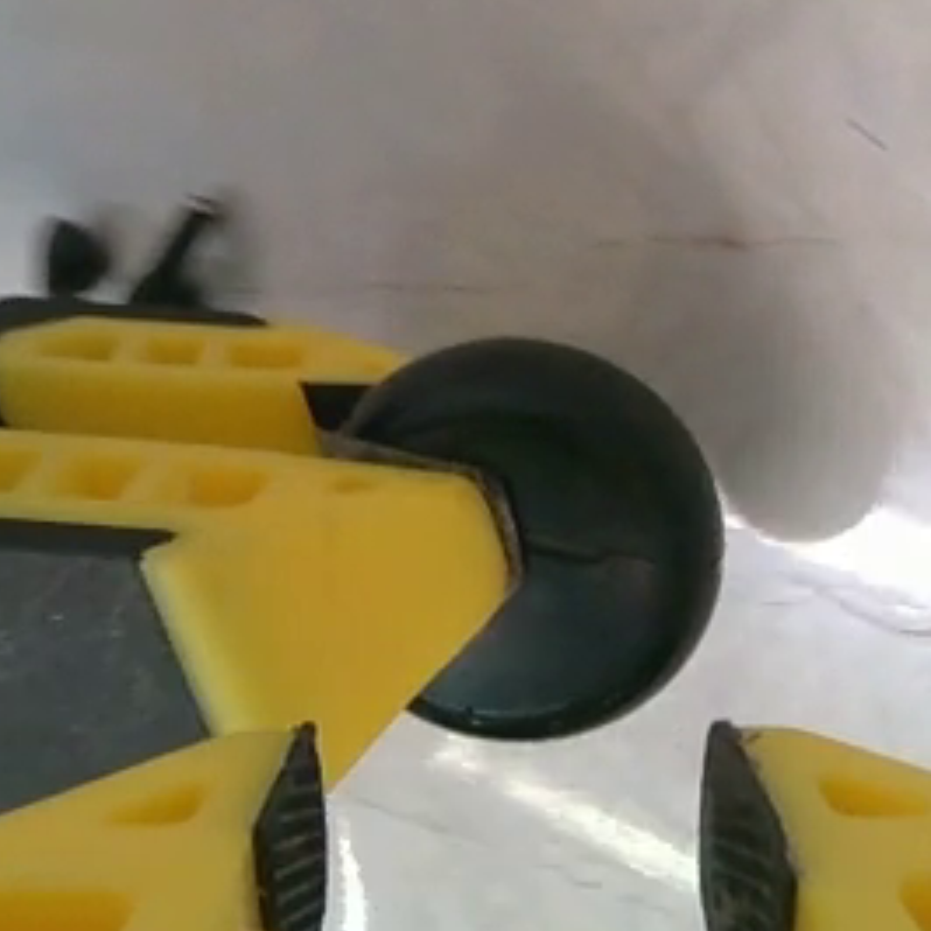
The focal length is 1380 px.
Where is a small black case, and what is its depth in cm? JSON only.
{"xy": [568, 540], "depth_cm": 15.1}
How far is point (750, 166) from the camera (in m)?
0.17
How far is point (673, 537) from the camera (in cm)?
15.3
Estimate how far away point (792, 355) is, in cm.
17.0
